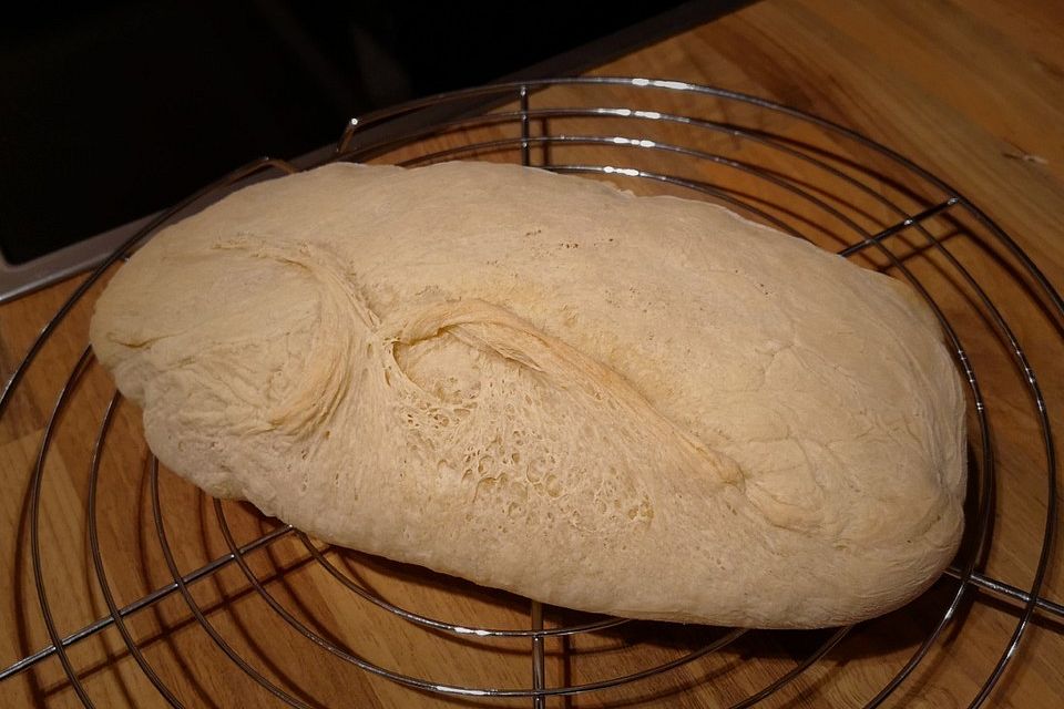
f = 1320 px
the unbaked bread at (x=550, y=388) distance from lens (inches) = 15.2
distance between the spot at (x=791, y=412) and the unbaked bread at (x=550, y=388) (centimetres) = 6.9
